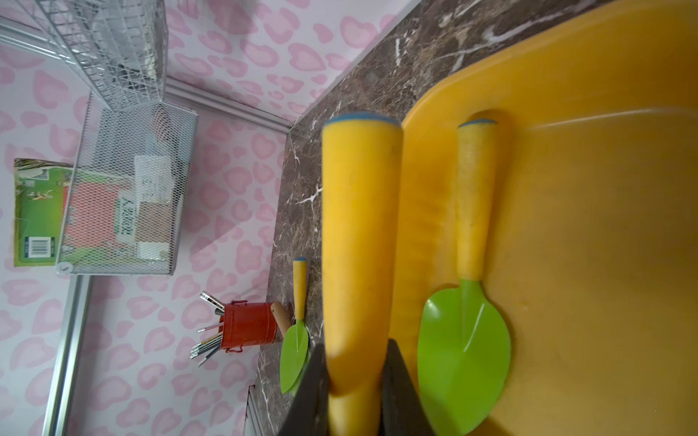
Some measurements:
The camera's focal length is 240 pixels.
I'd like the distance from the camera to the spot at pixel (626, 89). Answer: approximately 0.115 m
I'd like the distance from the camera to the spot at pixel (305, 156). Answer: approximately 0.552 m
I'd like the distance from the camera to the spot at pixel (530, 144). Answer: approximately 0.161 m
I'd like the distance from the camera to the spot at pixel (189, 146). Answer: approximately 0.544 m
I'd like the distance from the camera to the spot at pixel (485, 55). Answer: approximately 0.204 m
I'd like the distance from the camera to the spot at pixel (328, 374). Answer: approximately 0.079 m
